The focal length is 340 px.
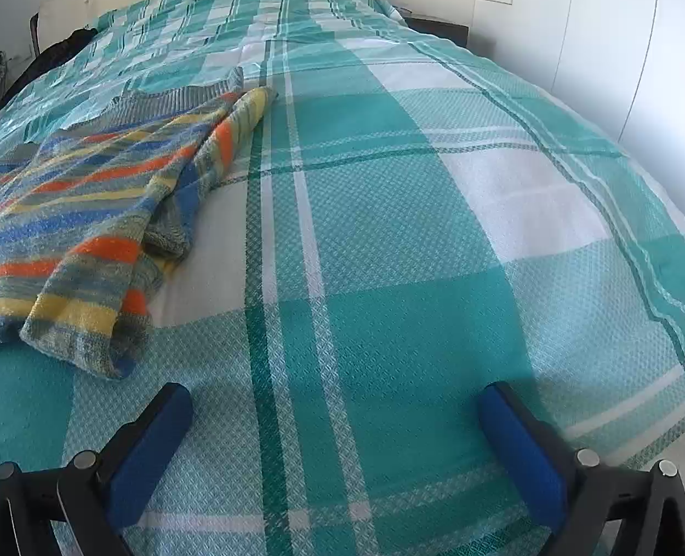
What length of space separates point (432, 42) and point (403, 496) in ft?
1.609

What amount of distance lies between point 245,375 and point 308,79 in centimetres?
25.1

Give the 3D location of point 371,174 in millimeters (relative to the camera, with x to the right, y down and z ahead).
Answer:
(14, -50, 155)

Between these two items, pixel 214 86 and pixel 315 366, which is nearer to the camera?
pixel 315 366

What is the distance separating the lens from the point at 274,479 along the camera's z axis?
7.8cm

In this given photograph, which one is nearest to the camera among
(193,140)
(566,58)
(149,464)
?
(149,464)

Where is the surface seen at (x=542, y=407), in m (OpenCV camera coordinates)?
(0.065, 0.041, 0.089)

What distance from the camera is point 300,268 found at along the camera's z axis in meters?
0.122

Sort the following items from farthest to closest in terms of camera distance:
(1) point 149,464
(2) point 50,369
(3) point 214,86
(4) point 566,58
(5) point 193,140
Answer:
(4) point 566,58 > (3) point 214,86 > (5) point 193,140 > (2) point 50,369 > (1) point 149,464

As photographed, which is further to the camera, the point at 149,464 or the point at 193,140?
the point at 193,140

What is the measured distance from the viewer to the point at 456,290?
11.4 cm

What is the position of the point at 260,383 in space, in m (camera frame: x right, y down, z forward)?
(-0.025, 0.032, 0.095)

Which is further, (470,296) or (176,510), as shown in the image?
(470,296)

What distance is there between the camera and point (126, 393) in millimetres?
89

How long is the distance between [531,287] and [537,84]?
1357 millimetres

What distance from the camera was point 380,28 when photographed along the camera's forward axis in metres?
0.549

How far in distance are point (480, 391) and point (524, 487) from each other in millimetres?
35

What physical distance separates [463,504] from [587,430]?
4.9 centimetres

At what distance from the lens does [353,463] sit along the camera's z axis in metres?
0.081

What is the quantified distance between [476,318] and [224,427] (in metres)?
0.087

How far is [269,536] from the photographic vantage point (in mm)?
67

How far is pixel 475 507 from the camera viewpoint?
72 millimetres

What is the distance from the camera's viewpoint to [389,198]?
14.4 centimetres
